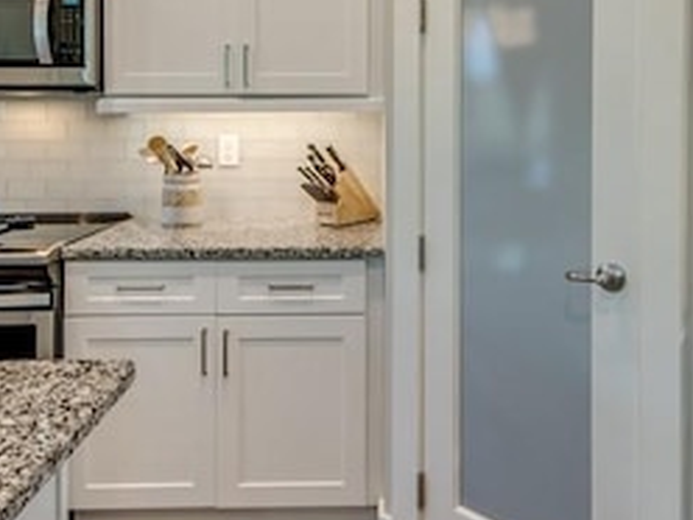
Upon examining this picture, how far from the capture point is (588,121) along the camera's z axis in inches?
70.5

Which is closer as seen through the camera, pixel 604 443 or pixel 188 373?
pixel 604 443

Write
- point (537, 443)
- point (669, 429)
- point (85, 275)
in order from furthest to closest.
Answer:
point (85, 275), point (537, 443), point (669, 429)

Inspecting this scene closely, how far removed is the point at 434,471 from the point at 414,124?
37.4 inches

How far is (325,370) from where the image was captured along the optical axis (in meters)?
2.64

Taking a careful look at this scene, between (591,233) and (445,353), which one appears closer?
(591,233)

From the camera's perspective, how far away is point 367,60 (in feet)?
9.10

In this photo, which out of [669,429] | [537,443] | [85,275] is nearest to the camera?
[669,429]

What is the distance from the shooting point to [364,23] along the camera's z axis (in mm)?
2751

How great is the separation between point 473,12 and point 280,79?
3.12 ft

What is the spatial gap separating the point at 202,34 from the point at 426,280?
1229mm

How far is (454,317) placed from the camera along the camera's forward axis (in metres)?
2.19

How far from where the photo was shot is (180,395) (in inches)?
106

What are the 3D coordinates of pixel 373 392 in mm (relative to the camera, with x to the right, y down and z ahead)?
(96, 403, 2634)

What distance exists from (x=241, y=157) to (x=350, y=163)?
0.41 m

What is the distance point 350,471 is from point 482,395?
0.68 meters

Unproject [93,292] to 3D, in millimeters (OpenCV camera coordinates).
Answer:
(-761, 84, 2641)

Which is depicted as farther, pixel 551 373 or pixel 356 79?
pixel 356 79

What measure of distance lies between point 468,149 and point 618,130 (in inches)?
19.0

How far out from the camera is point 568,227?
6.14 feet

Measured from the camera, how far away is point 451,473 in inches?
89.5

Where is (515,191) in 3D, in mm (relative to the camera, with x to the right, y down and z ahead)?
(424, -173, 1991)

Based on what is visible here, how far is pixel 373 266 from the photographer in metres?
2.58
